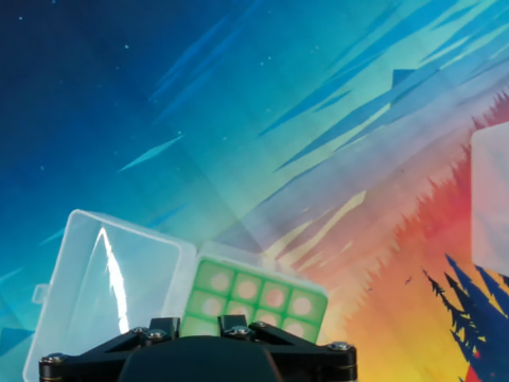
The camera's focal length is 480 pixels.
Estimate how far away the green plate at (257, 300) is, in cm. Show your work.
True span: about 8.3 cm
Opposite edges: (190, 293), (320, 325)
Span in pixels = sqrt((320 - 190)^2 + (325 - 293)^2) = 134 px
Depth = focal length * true span / span in pixels = 480 * 8.3 / 134 = 29.7 cm
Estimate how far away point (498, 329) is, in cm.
43.4
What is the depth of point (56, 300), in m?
0.36
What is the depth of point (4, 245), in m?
0.43
